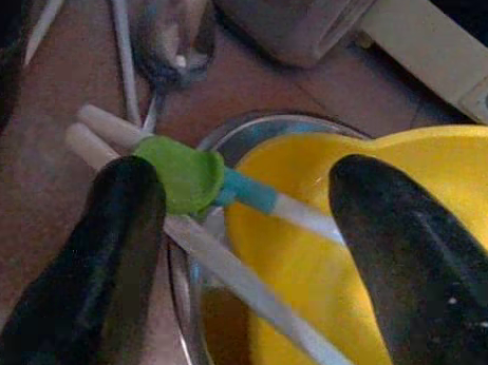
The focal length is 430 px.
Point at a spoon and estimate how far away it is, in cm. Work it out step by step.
Location: (180, 60)
Edges: (134, 55), (212, 55)
Apparent size = 212 - 134 = 78 px
Physical size ≈ 4.1 cm
Distance = focal length * physical size / apparent size = 430 * 4.1 / 78 = 22.6 cm
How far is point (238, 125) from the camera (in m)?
0.208
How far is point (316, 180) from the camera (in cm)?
15.6
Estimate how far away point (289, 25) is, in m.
0.240
